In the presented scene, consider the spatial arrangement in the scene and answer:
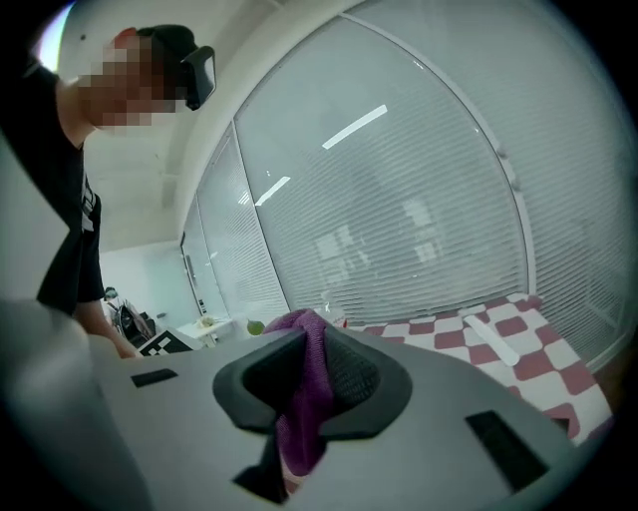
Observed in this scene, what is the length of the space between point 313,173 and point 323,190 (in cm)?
9.8

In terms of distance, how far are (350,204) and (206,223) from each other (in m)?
1.63

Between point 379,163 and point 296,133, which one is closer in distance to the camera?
point 379,163

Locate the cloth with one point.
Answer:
[302, 394]

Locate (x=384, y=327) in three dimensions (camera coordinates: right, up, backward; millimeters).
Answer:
(255, -286, -508)

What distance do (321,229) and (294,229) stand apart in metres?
0.16

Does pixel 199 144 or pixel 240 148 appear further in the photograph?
pixel 199 144

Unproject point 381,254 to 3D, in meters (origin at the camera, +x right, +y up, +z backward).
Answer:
(0.241, -0.006, -0.538)

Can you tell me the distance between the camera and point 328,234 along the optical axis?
650 millimetres

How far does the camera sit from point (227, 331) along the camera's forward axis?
1680 millimetres

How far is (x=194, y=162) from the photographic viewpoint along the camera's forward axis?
1.34m

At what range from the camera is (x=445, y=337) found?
12.23 inches

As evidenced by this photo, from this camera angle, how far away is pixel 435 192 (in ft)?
1.30

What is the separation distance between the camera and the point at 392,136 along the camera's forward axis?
1.400 ft

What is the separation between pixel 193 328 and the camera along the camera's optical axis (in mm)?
1366

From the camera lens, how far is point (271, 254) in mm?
881

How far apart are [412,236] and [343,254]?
10.87 inches

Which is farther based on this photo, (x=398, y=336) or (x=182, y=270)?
(x=182, y=270)
